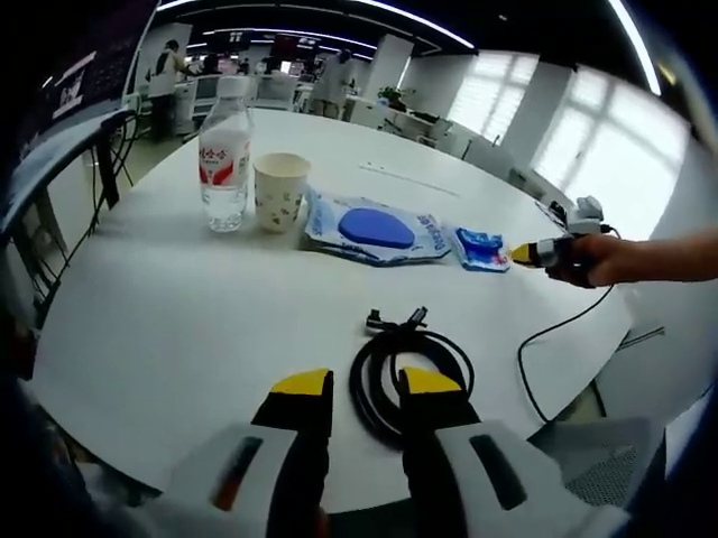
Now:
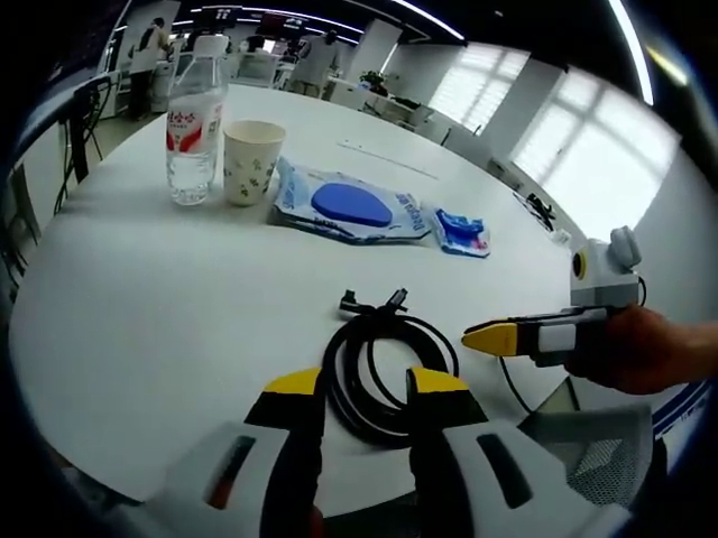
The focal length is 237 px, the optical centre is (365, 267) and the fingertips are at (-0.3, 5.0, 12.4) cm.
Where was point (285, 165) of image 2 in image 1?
[312, 193]
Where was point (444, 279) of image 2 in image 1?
[464, 295]
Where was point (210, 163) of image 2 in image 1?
[242, 194]
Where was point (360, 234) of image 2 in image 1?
[385, 257]
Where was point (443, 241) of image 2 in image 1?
[463, 259]
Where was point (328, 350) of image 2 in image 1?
[355, 363]
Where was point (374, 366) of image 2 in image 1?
[396, 377]
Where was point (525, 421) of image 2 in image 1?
[541, 430]
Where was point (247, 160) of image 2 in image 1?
[277, 192]
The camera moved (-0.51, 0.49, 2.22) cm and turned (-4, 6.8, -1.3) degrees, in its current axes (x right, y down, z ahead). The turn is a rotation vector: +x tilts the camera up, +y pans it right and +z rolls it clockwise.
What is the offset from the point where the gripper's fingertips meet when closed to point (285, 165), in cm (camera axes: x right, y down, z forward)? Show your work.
Match in image 1: (312, 193)
Lens distortion: too large to triangulate
Depth by eye ~ 26.4 cm
Right of the camera ~ -10.0 cm
Down from the camera ~ -12.7 cm
From the fingertips = (right, down, depth) - fingertips = (-10.0, -12.7, 26.4) - (-0.3, 5.0, 12.4) = (-9.7, -17.7, 14.0) cm
Between the fingers? no
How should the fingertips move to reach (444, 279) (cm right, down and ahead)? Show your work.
Match in image 1: (464, 295)
Lens distortion: too large to triangulate
Depth by eye ~ 29.2 cm
Right of the camera ~ 10.1 cm
Down from the camera ~ 1.6 cm
From the fingertips = (right, down, depth) - fingertips = (10.1, 1.6, 29.2) - (-0.3, 5.0, 12.4) = (10.4, -3.4, 16.8) cm
Between the fingers? no
